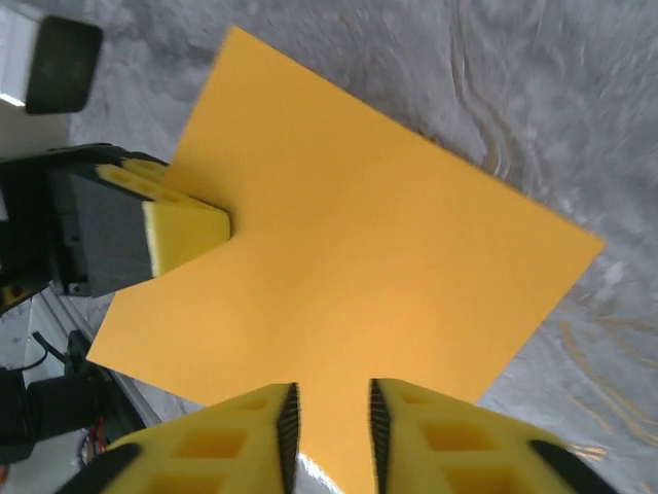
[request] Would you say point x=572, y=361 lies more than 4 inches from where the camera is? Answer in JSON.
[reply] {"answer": true}
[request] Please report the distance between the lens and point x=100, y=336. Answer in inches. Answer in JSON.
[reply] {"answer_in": 8.3}
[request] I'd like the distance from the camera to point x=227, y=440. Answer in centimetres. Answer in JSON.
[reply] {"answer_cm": 7.2}
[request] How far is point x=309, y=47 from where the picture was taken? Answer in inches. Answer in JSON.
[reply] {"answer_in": 10.0}
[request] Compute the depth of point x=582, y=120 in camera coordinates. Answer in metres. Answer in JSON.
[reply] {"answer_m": 0.158}
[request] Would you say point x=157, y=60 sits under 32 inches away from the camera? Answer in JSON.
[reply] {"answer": true}
